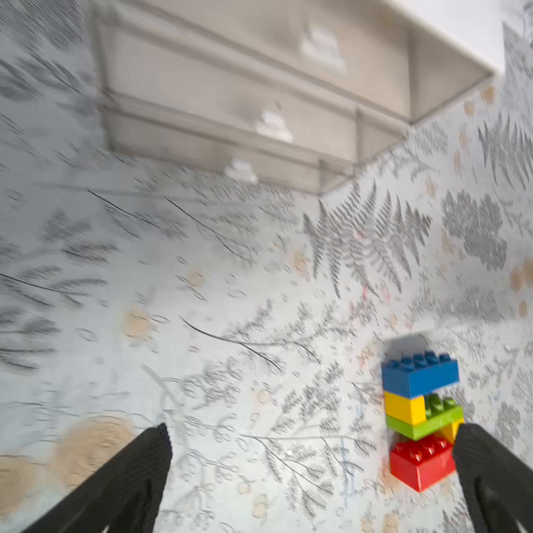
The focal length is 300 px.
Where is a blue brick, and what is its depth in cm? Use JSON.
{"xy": [412, 376], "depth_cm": 24.3}
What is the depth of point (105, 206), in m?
0.17
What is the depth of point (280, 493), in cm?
21.2
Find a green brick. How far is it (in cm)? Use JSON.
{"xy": [442, 411], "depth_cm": 25.9}
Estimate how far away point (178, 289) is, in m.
0.19
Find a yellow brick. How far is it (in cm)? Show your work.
Location: (406, 409)
Endpoints: (385, 407), (425, 411)
Size in the image = √((425 − 385)² + (411 − 407)²) = 40 px
Real size ≈ 3.2 cm
Depth = focal length × real size ÷ size in the image = 300 × 3.2 ÷ 40 = 24.0 cm
